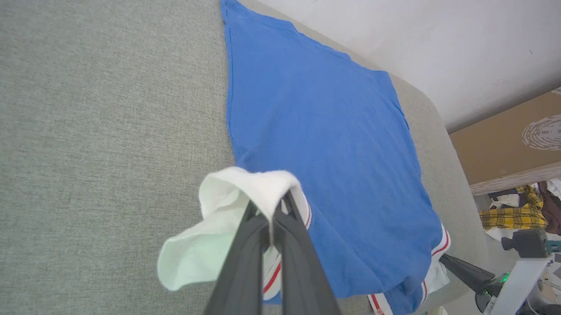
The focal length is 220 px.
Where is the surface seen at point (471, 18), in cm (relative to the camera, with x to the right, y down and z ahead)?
(50.3, -36.7, 55.5)

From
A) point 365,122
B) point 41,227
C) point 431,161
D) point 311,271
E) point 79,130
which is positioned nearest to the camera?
point 311,271

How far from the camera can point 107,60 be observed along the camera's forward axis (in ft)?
0.623

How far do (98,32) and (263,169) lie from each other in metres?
0.199

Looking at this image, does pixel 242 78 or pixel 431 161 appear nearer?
pixel 242 78

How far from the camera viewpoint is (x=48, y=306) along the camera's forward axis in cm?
13.2

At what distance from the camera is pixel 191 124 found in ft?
0.677

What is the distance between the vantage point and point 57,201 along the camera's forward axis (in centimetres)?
14.7

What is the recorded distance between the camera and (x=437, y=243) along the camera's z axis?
31.8 centimetres

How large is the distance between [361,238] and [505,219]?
136.4 cm

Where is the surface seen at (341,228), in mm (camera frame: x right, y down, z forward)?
(67, 79, 252)

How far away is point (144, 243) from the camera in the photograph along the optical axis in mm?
166

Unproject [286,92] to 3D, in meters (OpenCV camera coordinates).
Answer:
(0.007, -0.081, 0.277)

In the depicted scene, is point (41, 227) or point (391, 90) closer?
point (41, 227)

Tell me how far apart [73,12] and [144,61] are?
0.249ft

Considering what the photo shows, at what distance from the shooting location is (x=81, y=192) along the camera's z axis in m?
0.154

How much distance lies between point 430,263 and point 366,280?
13.8 cm

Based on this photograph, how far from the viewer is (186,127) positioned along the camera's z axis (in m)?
0.203

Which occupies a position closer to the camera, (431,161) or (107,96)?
(107,96)

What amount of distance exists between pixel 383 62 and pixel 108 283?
0.794 m

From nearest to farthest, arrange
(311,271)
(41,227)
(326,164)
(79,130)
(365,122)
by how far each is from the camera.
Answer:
1. (311,271)
2. (41,227)
3. (79,130)
4. (326,164)
5. (365,122)

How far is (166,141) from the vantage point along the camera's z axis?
191mm

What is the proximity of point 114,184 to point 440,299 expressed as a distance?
18.15 inches
